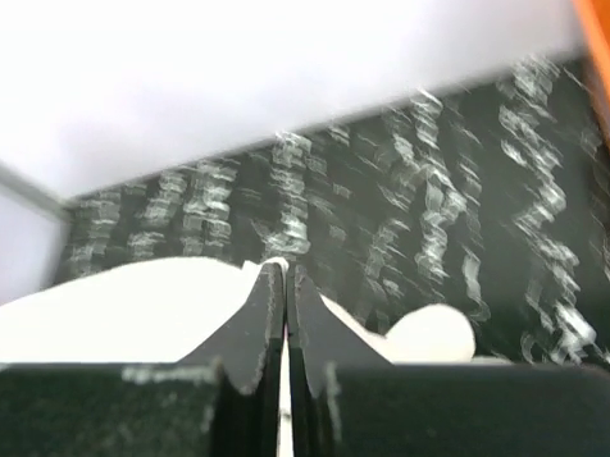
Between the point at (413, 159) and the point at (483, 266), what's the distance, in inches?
7 in

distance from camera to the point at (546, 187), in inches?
23 in

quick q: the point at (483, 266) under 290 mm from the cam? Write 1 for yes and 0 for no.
0

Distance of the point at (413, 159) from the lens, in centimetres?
67 cm

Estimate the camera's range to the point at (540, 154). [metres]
0.59 m

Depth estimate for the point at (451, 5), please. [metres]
0.59 m

